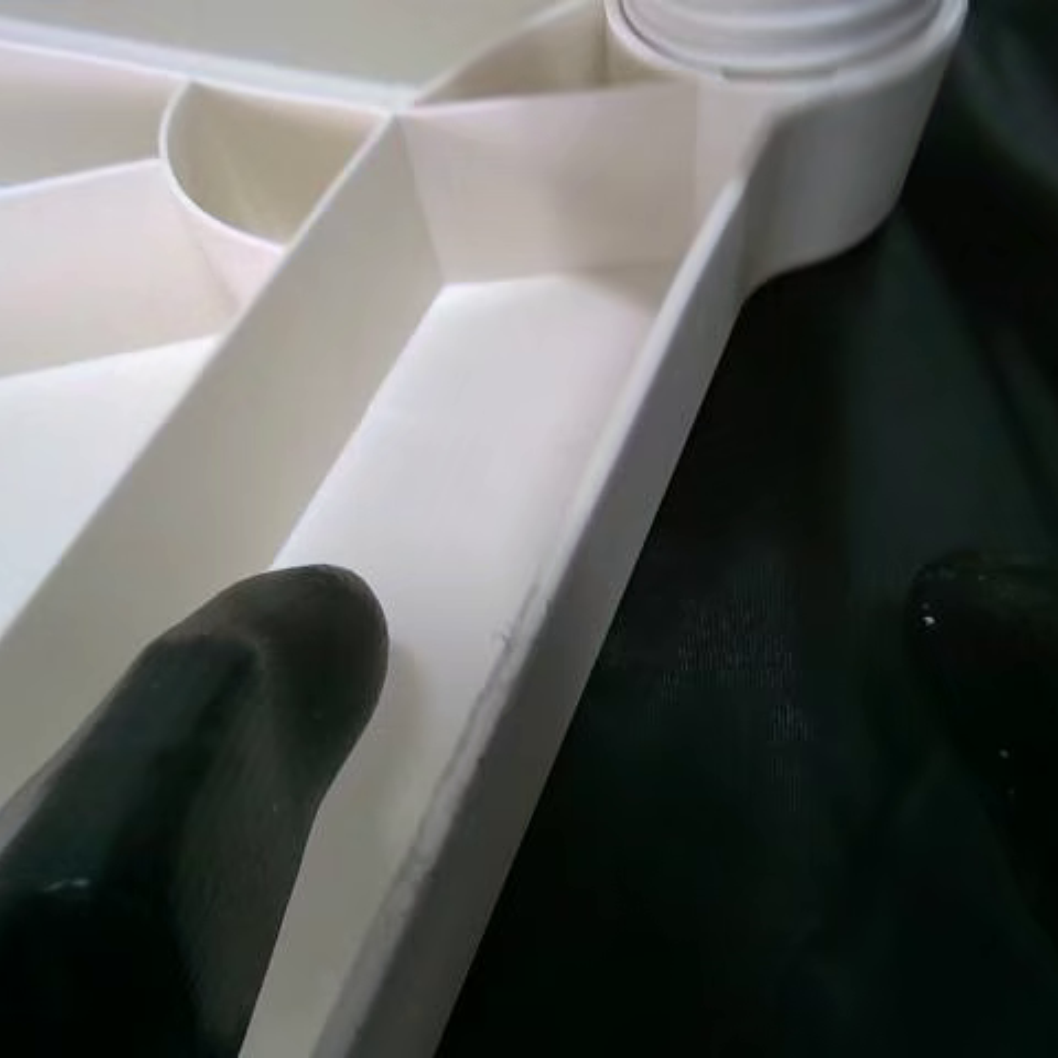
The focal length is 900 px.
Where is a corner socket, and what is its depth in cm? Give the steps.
Pixel: (787, 67)
Edge pixels: (624, 40), (911, 40)
Span in pixels = 911 - 624 = 287 px
Physical span ~ 4.6 cm
Depth = focal length * physical span / span in pixels = 900 * 4.6 / 287 = 14.4 cm
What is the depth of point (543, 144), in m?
0.159
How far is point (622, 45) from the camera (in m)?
0.153
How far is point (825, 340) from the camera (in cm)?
16.4
